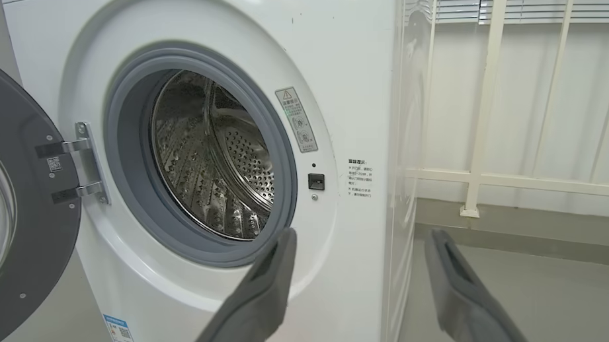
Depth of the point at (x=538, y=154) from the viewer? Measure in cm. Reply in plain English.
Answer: The point at (x=538, y=154) lies at roughly 110.2 centimetres from the camera.
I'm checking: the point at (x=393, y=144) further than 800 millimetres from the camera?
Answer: no
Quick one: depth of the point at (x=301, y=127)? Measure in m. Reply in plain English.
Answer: Measured from the camera, the point at (x=301, y=127) is 0.431 metres away.
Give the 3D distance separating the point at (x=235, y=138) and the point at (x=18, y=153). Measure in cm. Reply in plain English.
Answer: A string stretched from the point at (x=235, y=138) to the point at (x=18, y=153) would measure 46.7 centimetres.
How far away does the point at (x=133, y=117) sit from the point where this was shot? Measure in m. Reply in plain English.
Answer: Seen from the camera, the point at (x=133, y=117) lies at a depth of 0.587 metres.
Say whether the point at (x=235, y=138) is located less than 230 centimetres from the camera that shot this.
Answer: yes
